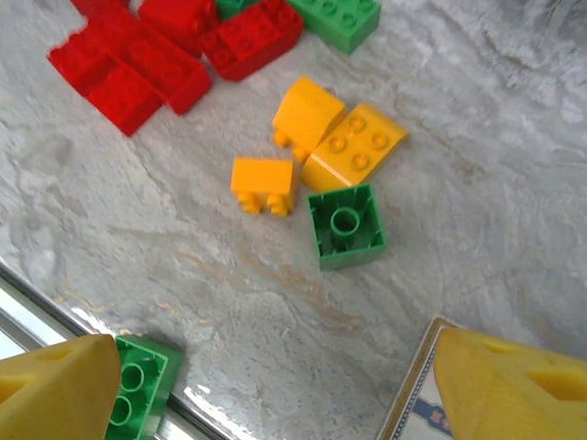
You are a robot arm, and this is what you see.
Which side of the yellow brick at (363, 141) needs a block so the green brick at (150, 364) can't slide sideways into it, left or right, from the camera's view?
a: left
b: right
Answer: a: left
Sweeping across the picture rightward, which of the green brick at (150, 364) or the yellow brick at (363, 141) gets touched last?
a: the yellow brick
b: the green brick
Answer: a: the yellow brick
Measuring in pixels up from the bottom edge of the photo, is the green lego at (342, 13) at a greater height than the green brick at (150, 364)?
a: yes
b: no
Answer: a: yes
